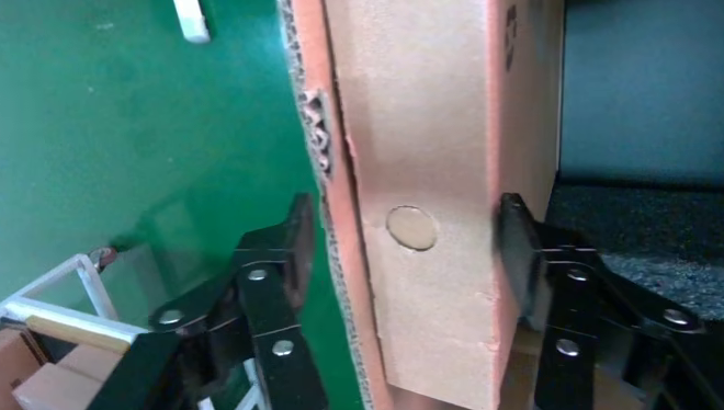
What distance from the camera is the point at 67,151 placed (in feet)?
4.19

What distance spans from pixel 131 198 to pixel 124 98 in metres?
0.32

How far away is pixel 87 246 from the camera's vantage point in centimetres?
153.0

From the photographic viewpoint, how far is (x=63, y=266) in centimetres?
133.2

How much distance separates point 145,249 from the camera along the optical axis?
1.41 metres

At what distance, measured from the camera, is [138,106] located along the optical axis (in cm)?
107.7

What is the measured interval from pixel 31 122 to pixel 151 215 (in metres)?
0.40

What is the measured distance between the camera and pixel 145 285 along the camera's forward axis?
1527 mm

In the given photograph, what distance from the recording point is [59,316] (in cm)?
115.4

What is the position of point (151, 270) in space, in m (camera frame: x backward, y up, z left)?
(-1.459, -0.198, 0.639)

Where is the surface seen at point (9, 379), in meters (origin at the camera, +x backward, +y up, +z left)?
(-1.133, -0.413, 0.832)

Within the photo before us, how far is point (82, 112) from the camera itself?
1164 millimetres

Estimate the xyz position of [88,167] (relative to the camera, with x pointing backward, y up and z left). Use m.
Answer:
(-1.281, 0.102, 0.733)

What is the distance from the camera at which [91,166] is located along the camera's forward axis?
127.6cm
